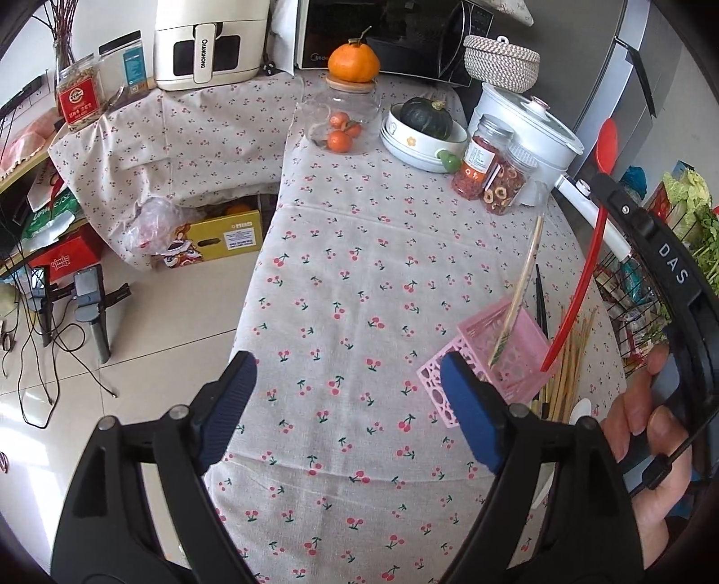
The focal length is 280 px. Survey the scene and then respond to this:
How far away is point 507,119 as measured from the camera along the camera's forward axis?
343 mm

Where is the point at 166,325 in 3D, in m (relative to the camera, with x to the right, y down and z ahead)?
(-0.421, 0.099, 0.538)

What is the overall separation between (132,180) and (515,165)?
713mm

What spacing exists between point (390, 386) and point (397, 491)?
0.102 metres

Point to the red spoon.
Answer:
(588,271)

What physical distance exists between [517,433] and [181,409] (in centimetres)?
10.2

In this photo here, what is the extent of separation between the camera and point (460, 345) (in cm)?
18.2

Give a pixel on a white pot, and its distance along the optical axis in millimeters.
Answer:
[525, 130], 330 millimeters

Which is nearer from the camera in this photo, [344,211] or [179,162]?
[344,211]

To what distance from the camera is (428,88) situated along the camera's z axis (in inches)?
22.08

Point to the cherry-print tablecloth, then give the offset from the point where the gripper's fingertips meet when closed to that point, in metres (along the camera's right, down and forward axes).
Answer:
(359,278), offset (0.014, -0.039, 0.176)

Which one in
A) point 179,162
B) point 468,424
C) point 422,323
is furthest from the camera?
point 179,162

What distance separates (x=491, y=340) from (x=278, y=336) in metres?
0.191

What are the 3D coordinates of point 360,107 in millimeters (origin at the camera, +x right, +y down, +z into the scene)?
(22, -290, 391)

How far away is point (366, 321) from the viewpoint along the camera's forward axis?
0.279 metres

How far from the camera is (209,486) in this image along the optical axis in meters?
0.162

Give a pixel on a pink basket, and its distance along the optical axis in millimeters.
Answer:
[521,355], 200 millimeters

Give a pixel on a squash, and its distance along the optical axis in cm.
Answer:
(424, 130), 40.2 cm

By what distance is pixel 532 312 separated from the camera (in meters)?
0.319

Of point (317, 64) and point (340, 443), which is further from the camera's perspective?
point (317, 64)

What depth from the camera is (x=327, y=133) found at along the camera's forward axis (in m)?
0.416

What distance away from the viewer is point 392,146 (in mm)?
429
